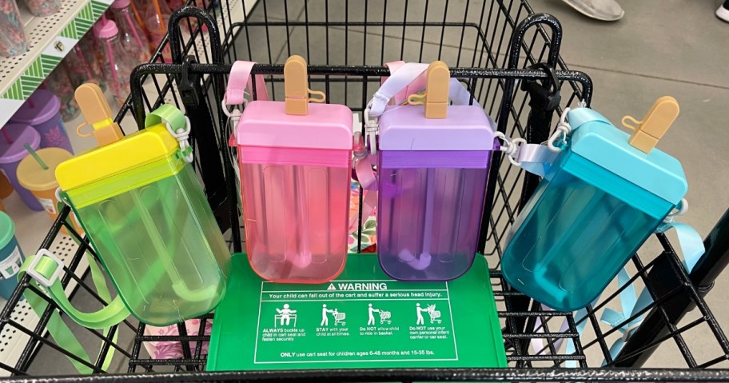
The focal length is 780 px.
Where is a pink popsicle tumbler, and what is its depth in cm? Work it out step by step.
Pixel: (295, 182)
Endpoints: (292, 56), (298, 281)
Size in the image = sqrt((298 - 292)**2 + (281 - 56)**2) = 225 px
Real size ~ 20.6 cm
Depth = focal length * real size / size in the image = 780 * 20.6 / 225 = 71.4 cm
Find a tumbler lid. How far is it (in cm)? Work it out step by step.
Pixel: (117, 157)
Endpoints: (56, 178), (173, 137)
Size in the image = sqrt((173 - 56)**2 + (178 - 137)**2) = 124 px
Real size ~ 10.3 cm
Depth = focal length * real size / size in the image = 780 * 10.3 / 124 = 64.8 cm
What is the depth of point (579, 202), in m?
0.696
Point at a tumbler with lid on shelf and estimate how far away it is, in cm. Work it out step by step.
Pixel: (147, 213)
Endpoints: (92, 84), (190, 317)
Size in the image = sqrt((190 - 92)**2 + (317 - 84)**2) = 253 px
Real size ~ 22.5 cm
Depth = focal length * real size / size in the image = 780 * 22.5 / 253 = 69.4 cm
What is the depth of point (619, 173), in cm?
65.2
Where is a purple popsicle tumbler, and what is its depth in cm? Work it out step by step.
Pixel: (429, 175)
Endpoints: (429, 279), (434, 61)
Size in the image = sqrt((434 - 429)**2 + (279 - 61)**2) = 218 px
Real size ~ 19.9 cm
Depth = focal length * real size / size in the image = 780 * 19.9 / 218 = 71.2 cm
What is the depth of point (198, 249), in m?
0.735
